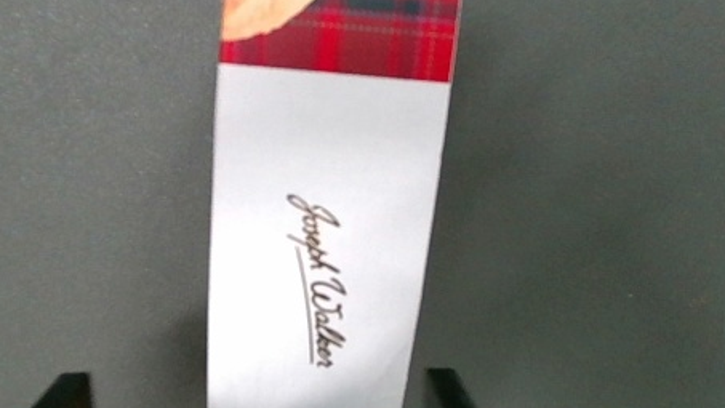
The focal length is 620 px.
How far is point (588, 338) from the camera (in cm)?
20.0
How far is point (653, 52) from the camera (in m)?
0.183
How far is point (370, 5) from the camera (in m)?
0.109
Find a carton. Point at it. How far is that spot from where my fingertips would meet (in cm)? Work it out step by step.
Where the fingertips would meet: at (253, 376), depth ≈ 16.3 cm
Carton: at (330, 250), depth ≈ 11.9 cm
Forward = object depth - fingertip depth = 11.9 - 16.3 = -4.4 cm
Right of the fingertips ≈ 1.8 cm
Down from the fingertips ≈ -3.9 cm
Distance = sqrt(forward^2 + right^2 + down^2) = sqrt((-4.4)^2 + 1.8^2 + (-3.9)^2) = 6.1 cm
